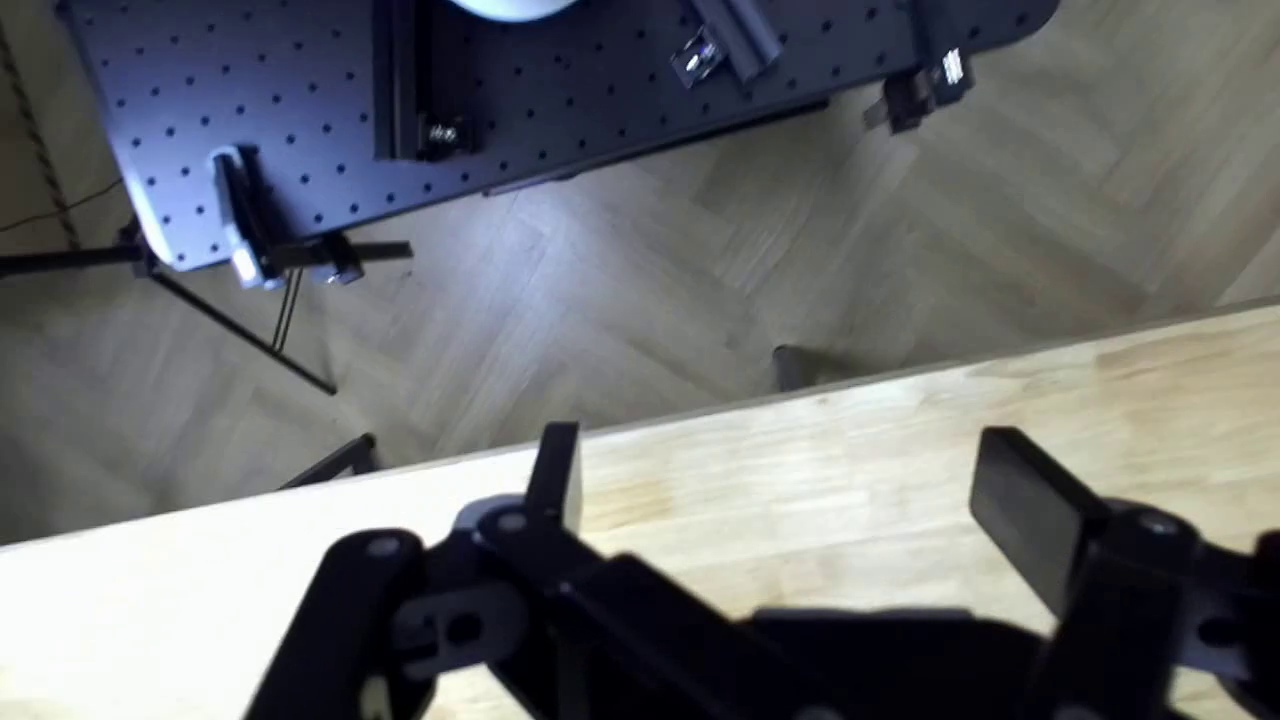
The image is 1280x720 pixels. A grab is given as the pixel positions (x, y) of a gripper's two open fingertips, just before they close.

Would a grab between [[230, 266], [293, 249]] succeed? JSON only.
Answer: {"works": true}

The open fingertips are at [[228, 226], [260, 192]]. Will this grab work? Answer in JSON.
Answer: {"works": true}

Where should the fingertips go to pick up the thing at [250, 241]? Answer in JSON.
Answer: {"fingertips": [[214, 232], [294, 226]]}

